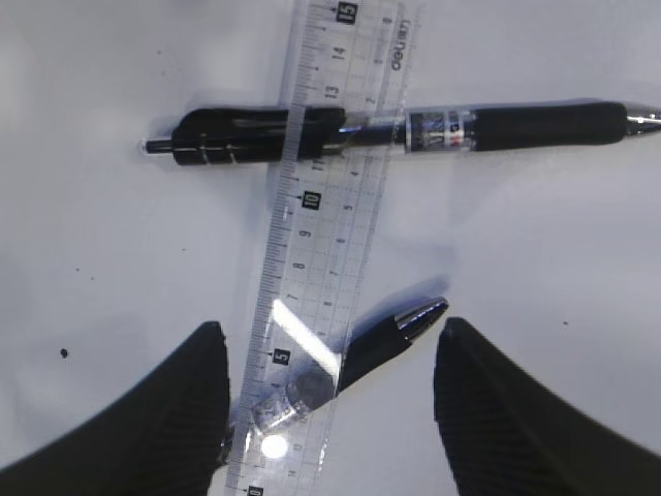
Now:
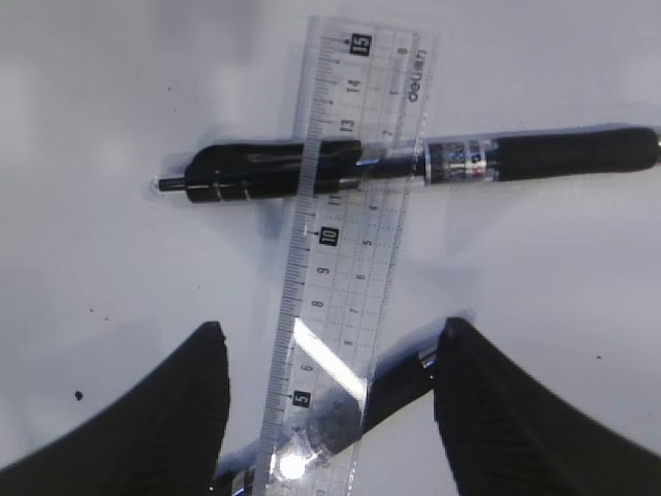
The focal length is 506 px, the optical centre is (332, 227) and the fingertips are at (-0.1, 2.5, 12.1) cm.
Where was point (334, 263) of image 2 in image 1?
[316, 227]
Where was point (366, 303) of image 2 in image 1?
[345, 266]
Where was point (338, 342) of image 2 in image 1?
[317, 303]
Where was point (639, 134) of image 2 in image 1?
[611, 109]
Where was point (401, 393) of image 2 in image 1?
[378, 351]
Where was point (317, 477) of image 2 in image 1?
[295, 432]
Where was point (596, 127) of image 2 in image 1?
[570, 101]
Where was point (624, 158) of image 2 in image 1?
[595, 132]
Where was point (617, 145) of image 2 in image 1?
[589, 118]
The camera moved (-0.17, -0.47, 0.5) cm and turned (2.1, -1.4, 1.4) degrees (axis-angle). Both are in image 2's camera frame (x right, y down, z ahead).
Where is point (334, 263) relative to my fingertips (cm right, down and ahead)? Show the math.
Match in image 1: (316, 227)
Lens distortion: small
Corrected for the turn = (316, 227) rotated by (-2.1, 1.4, -1.4) degrees = (329, 246)
Shift in y = 246 - 263 = -17 px
Pixels from centre = 246 - 227 = 19 px
Depth = (focal length × move down - pixels from centre × move ahead) / shift = (506 × (-0.47) - 19 × 0.5) / (-17) = (-237.82 - 9.5) / (-17) = -247.32 / (-17) = 14.5 cm
Right of the camera = (x - centre x) × depth / focal length = (334 - 332) × 14.5 / 506 = 0.1 cm
Down from the camera = (y - centre y) × depth / focal length = (263 - 227) × 14.5 / 506 = 1.0 cm
From the fingertips = (right, down, depth) - fingertips = (0.1, 1.0, 14.5) - (-0.1, 2.5, 12.1) = (0.2, -1.5, 2.4) cm
Is that point where the fingertips would close? no
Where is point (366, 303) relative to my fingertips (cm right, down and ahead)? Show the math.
Match in image 1: (345, 266)
Lens distortion: small
Corrected for the turn = (345, 266) rotated by (-2.1, 1.4, -1.4) degrees = (359, 284)
Shift in y = 284 - 303 = -19 px
Pixels from centre = 284 - 227 = 57 px
Depth = (focal length × move down - pixels from centre × move ahead) / shift = (506 × (-0.47) - 57 × 0.5) / (-19) = (-237.82 - 28.5) / (-19) = -266.32 / (-19) = 14.0 cm
Right of the camera = (x - centre x) × depth / focal length = (366 - 332) × 14.0 / 506 = 0.9 cm
Down from the camera = (y - centre y) × depth / focal length = (303 - 227) × 14.0 / 506 = 2.1 cm
From the fingertips = (right, down, depth) - fingertips = (0.9, 2.1, 14.0) - (-0.1, 2.5, 12.1) = (1.0, -0.4, 1.9) cm
Is that point where the fingertips would close? no
